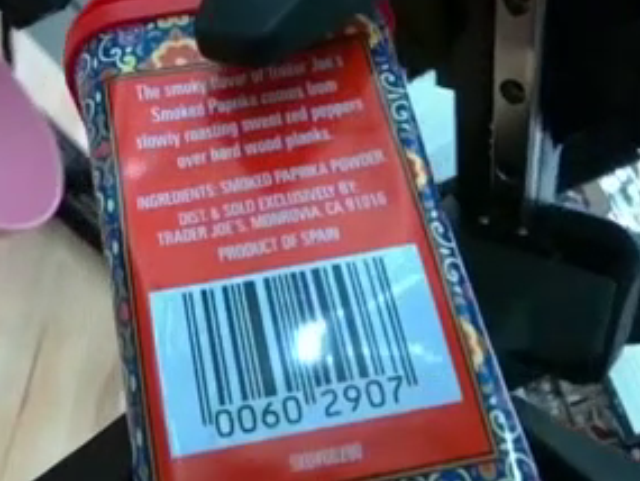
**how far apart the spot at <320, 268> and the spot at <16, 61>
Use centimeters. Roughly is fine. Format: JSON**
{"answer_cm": 60}

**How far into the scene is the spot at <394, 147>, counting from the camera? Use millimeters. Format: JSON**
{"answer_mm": 88}

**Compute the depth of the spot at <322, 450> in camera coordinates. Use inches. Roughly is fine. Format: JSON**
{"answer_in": 3}

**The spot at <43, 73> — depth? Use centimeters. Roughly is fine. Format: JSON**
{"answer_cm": 65}

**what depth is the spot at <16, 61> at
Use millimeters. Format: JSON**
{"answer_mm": 606}

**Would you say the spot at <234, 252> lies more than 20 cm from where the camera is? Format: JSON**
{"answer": false}

